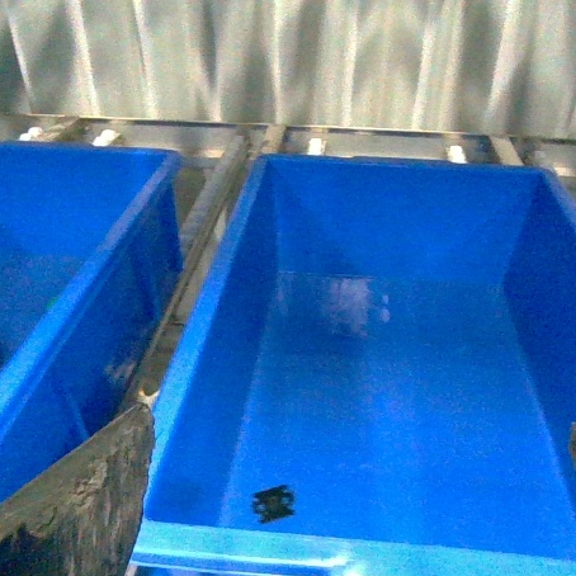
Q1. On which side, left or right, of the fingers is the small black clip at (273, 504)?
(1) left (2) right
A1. (1) left

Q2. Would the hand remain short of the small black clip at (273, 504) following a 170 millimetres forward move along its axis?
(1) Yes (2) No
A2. (1) Yes

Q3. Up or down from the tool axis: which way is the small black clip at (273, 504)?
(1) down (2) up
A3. (1) down

